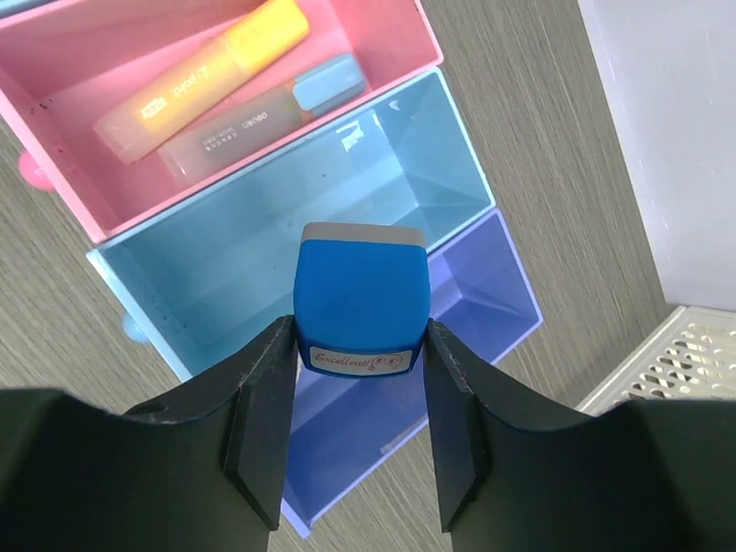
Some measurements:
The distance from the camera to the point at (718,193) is 338 millimeters.
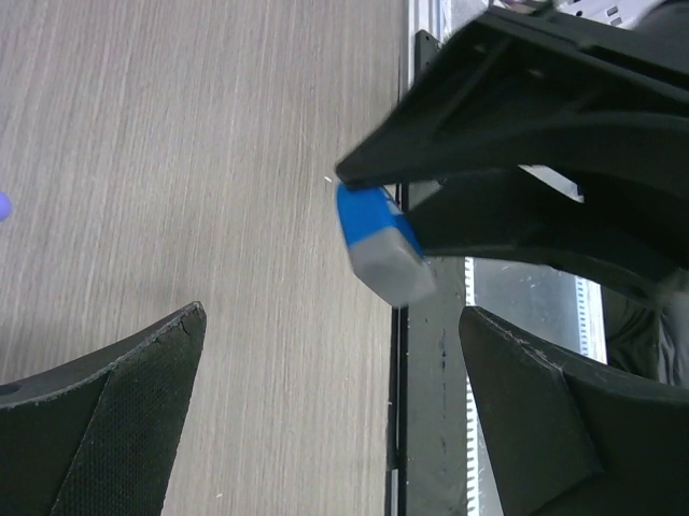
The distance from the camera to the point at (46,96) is 269 millimeters.
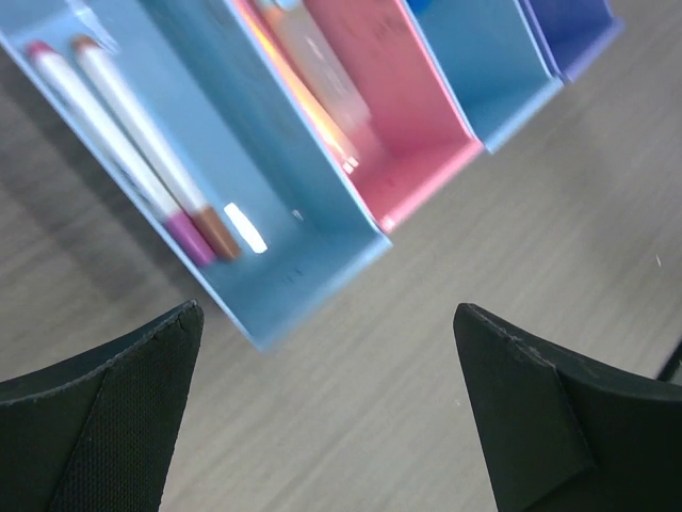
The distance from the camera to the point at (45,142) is 193 millimeters.
